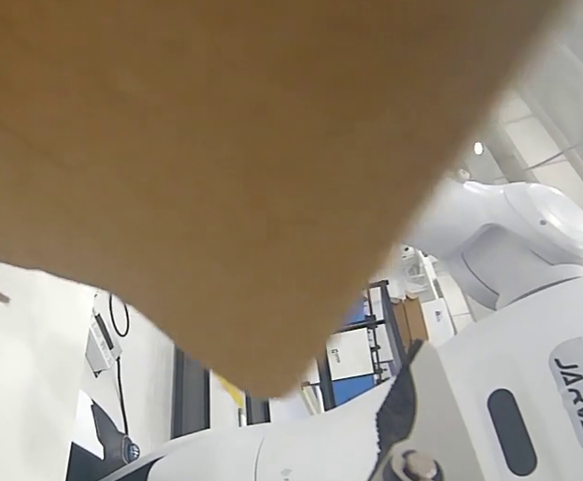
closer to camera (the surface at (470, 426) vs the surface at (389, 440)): The surface at (389, 440)
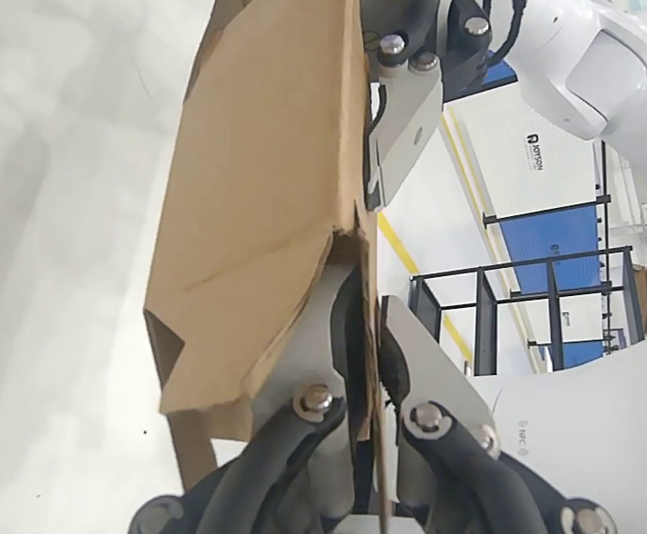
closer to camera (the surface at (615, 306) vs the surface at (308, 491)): The surface at (308, 491)
